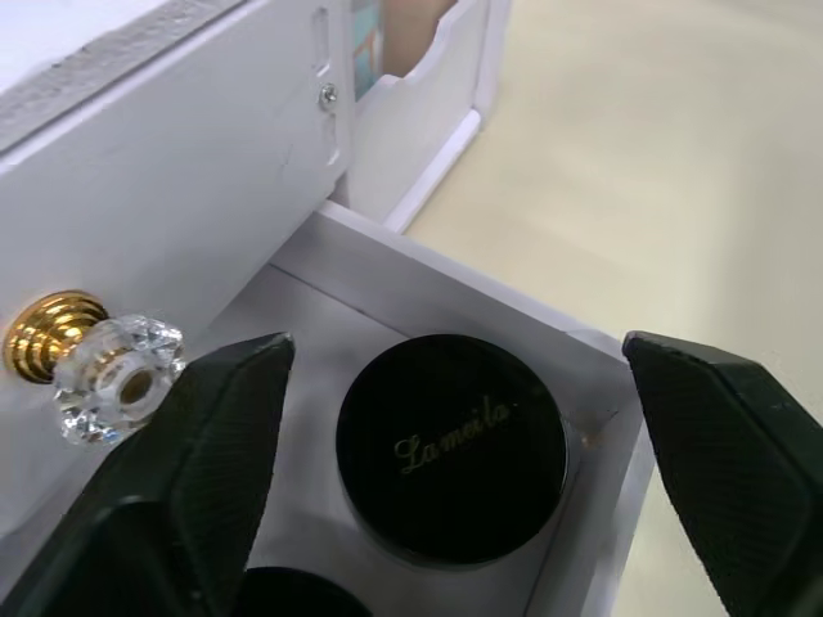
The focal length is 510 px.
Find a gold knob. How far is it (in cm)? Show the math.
Position in the image: (59, 336)
Edges: (15, 370), (83, 292)
Apparent size = √((83 - 15)² + (370 - 292)²) = 103 px
Real size ≈ 1.3 cm
Depth = focal length · real size / apparent size = 510 · 1.3 / 103 = 6.4 cm
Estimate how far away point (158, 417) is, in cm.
6.7
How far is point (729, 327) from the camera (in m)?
0.18
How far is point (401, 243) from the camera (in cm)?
12.8
